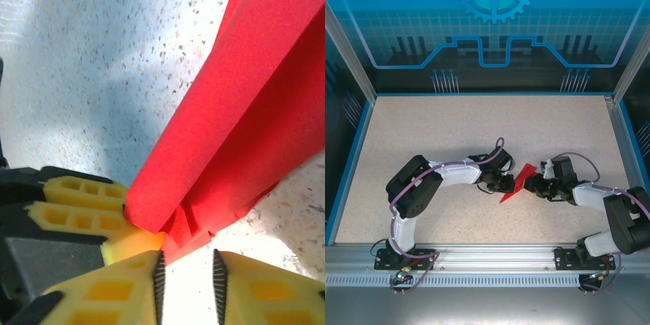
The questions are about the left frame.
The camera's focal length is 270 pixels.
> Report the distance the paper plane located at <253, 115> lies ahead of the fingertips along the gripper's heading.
roughly 1.4 cm
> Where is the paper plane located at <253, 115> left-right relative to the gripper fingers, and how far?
right 2.0 cm
